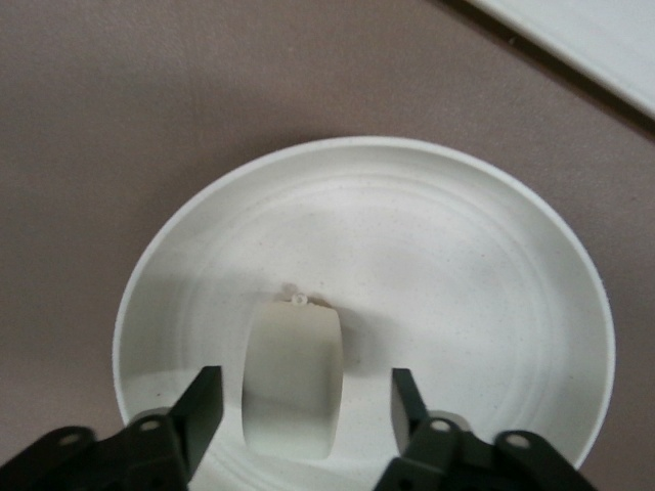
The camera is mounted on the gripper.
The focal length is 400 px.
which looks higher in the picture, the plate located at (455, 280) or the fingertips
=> the plate located at (455, 280)
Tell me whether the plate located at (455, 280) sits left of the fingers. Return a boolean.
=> false
